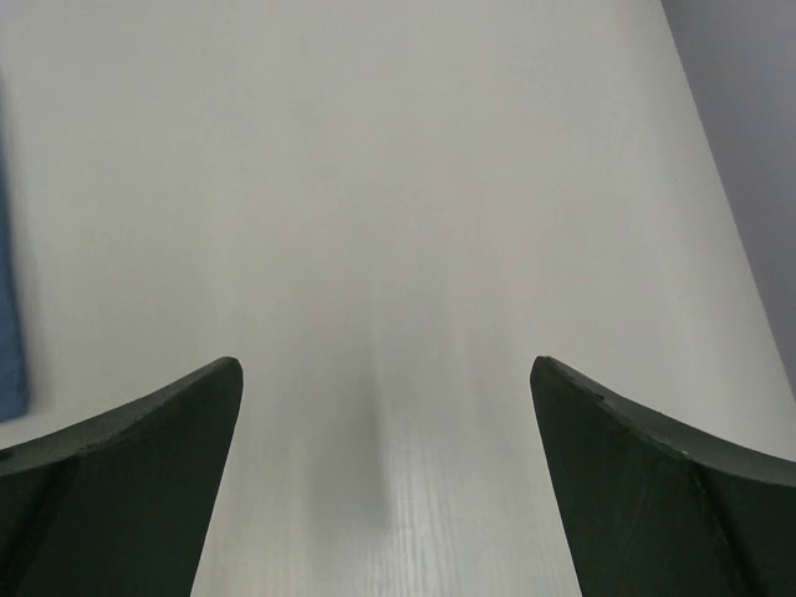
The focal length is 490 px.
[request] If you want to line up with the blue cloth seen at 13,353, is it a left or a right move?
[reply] left
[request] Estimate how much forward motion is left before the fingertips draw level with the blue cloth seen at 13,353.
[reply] 4.6 centimeters
